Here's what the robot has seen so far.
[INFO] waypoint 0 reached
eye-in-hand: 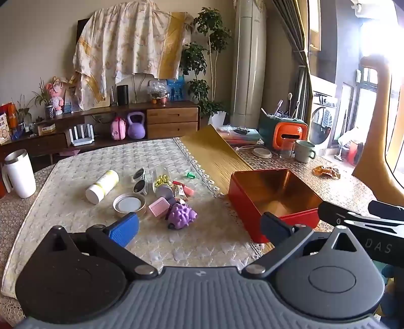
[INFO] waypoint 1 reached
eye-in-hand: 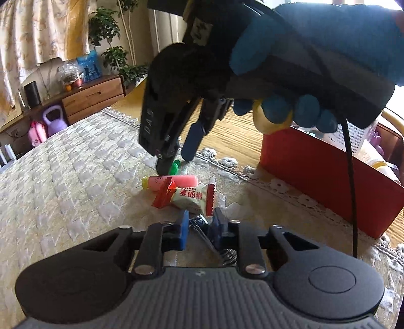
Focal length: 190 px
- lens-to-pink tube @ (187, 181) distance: 0.19 m
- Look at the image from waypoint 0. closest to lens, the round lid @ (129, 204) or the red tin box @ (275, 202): The round lid
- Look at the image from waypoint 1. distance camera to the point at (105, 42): 1.21 m
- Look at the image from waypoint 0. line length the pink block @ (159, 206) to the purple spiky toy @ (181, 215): 0.09 m
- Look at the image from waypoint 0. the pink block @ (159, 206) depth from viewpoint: 0.42 m
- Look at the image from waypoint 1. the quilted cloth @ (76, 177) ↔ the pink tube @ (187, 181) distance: 0.18 m
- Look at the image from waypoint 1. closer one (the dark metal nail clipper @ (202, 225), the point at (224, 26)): The point at (224, 26)
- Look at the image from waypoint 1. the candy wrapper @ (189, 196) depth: 0.17 m
